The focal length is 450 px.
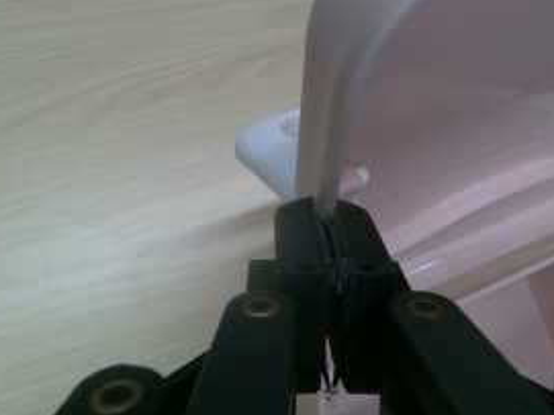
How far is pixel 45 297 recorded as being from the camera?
0.286 m

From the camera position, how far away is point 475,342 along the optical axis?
0.064 metres

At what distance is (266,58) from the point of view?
0.341 meters

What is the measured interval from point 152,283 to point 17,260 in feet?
0.286

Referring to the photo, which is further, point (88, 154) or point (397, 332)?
point (88, 154)

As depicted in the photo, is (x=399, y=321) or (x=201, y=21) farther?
(x=201, y=21)

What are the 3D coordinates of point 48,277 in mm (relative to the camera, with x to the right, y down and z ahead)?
(-150, 45, 289)

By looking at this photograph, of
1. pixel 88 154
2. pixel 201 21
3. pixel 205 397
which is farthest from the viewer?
pixel 201 21

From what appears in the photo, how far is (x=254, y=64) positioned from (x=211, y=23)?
45 mm

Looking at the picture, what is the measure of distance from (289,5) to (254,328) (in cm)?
33.6

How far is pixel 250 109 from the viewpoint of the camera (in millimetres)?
332

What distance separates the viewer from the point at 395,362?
0.074m

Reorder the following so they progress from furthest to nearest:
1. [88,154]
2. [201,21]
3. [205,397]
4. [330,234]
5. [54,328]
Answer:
[201,21] → [88,154] → [54,328] → [330,234] → [205,397]

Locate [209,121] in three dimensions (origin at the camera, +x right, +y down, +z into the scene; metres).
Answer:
(-0.049, -0.063, 0.325)

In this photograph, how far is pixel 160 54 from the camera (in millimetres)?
326

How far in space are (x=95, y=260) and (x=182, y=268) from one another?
5.8 centimetres

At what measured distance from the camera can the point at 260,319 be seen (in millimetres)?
69

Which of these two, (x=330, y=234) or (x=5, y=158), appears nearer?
(x=330, y=234)

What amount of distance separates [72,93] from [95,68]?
2.4cm

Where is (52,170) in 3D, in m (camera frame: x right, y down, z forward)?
(-0.152, -0.025, 0.299)

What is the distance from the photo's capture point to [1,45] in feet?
1.001

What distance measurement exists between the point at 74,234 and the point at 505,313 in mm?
322

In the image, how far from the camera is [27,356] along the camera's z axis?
27.9 cm
